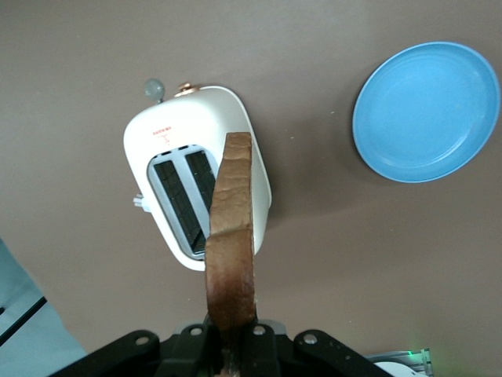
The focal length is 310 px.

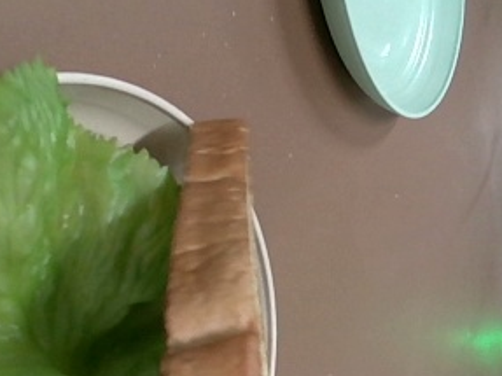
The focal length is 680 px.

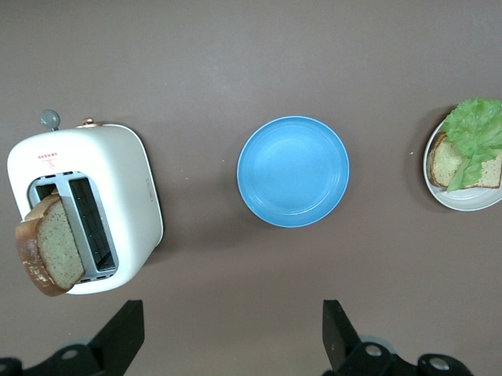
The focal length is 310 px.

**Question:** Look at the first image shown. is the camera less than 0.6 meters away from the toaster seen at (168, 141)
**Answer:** Yes

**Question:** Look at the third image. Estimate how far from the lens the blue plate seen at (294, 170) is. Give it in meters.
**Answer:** The blue plate seen at (294, 170) is at a depth of 0.549 meters.

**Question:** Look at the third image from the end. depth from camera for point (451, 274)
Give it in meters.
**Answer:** The z-distance from the camera to point (451, 274) is 0.555 meters.

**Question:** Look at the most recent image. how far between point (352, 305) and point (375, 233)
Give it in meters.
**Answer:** The direct distance between point (352, 305) and point (375, 233) works out to 0.162 meters.

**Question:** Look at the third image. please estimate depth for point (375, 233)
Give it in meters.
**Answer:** Point (375, 233) lies at roughly 0.594 meters from the camera.

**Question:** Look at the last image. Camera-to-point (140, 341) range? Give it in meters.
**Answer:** The camera depth at point (140, 341) is 0.145 meters.

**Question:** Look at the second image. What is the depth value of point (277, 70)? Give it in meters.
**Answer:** Along the camera's viewing axis, point (277, 70) is 0.350 meters out.

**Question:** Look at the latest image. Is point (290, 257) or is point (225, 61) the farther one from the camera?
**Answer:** Between point (290, 257) and point (225, 61), the greater distance from the camera belongs to point (290, 257).

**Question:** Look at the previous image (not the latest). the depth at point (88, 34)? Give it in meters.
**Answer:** The camera depth at point (88, 34) is 0.249 meters.

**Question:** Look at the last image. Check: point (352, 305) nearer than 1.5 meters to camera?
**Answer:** Yes

